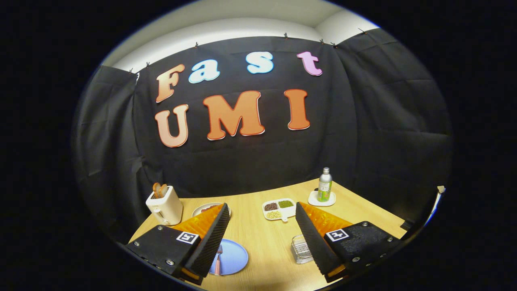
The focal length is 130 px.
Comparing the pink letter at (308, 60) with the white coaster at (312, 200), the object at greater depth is the pink letter.
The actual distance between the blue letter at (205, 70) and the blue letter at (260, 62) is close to 15.3 in.
